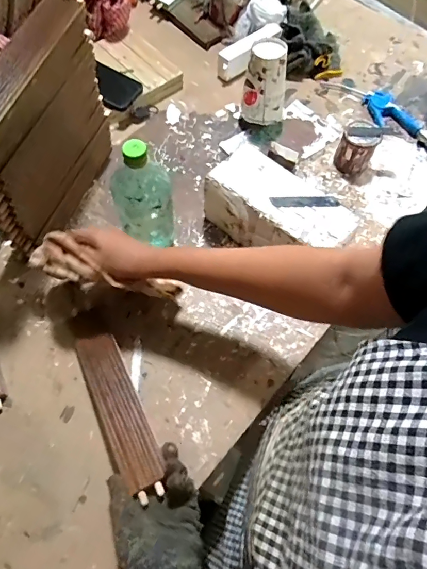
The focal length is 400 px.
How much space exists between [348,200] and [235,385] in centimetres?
40.6

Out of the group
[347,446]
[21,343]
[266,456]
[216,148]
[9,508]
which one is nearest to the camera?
[347,446]

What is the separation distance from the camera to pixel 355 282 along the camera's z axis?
1.287 feet

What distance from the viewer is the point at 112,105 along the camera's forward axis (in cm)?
74.8

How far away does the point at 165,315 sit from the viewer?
60.6 centimetres

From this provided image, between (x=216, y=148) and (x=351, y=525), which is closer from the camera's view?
(x=351, y=525)

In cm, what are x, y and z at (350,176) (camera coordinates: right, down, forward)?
(25.9, -20.6, 75.4)

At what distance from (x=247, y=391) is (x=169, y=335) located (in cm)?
13.9

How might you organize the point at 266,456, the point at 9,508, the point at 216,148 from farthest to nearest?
the point at 216,148 > the point at 9,508 > the point at 266,456

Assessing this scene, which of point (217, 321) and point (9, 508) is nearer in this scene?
point (9, 508)

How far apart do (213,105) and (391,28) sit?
1.929 ft

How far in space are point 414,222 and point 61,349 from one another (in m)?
0.47

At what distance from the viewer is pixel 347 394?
0.872 feet

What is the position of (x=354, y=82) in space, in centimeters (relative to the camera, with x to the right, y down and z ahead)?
(32.0, -46.1, 90.7)

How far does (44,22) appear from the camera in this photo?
509 mm

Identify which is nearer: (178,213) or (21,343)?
(21,343)

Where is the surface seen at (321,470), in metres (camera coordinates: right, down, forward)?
(0.069, 0.119, 0.255)

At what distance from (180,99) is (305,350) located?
1.912 ft

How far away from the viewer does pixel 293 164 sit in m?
0.74

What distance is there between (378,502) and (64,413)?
42.8cm

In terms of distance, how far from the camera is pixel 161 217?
1.851 feet

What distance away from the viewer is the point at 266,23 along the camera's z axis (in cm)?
89.3

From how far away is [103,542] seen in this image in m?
0.46
